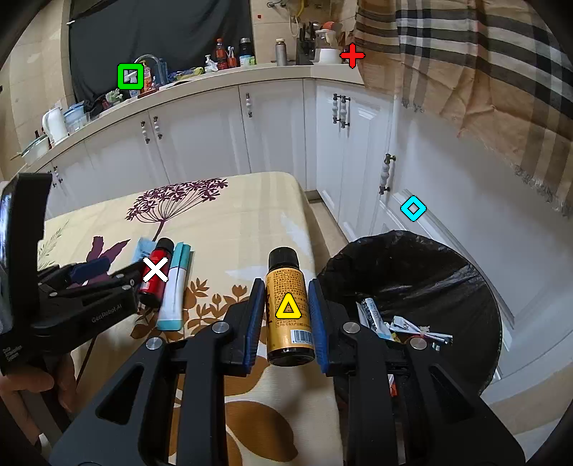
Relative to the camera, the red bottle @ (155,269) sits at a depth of 17.2 cm.
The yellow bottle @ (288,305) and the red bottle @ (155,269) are 13.7 cm apart.
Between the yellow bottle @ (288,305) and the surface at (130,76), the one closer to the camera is the yellow bottle @ (288,305).
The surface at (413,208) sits 46.6 cm from the camera.
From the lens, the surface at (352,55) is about 70.4 cm away.
